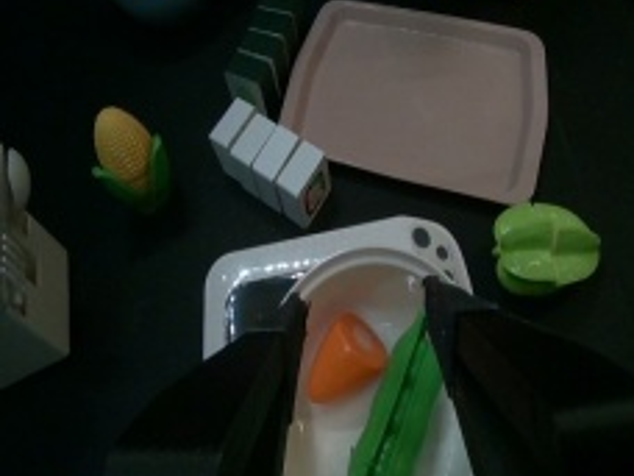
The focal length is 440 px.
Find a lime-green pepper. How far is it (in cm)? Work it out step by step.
Position in the image: (385, 460)
Edges: (371, 415), (427, 431)
Apparent size = √((427 − 371)² + (431 − 415)²) = 58 px
Real size ≈ 3.0 cm
Distance = focal length × real size ÷ apparent size = 440 × 3.0 ÷ 58 = 22.8 cm
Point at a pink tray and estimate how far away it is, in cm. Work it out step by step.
Position in the image: (451, 104)
Edges: (294, 70), (547, 124)
Apparent size = √((547 − 294)² + (124 − 70)²) = 259 px
Real size ≈ 21.8 cm
Distance = focal length × real size ÷ apparent size = 440 × 21.8 ÷ 259 = 37.0 cm
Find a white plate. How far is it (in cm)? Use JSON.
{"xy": [385, 288], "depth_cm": 25.7}
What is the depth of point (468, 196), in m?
0.338
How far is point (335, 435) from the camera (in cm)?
25.7
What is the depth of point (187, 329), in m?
0.315
